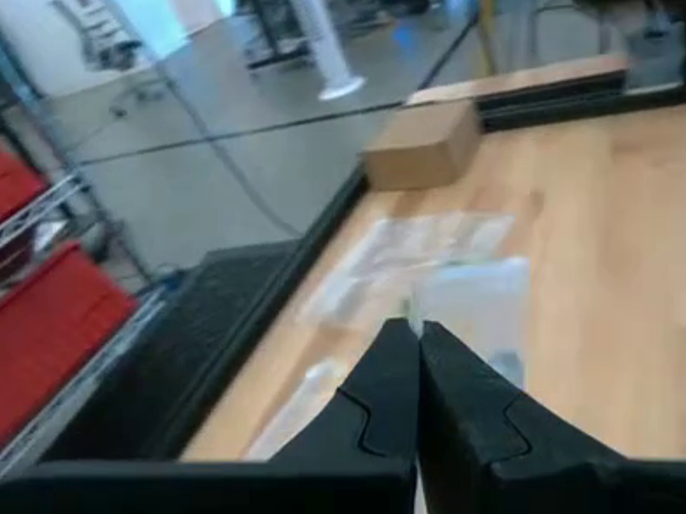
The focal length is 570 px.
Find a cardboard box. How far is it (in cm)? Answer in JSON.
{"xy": [418, 157], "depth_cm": 61.4}
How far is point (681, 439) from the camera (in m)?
0.302
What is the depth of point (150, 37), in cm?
455.4
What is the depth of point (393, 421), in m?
0.066
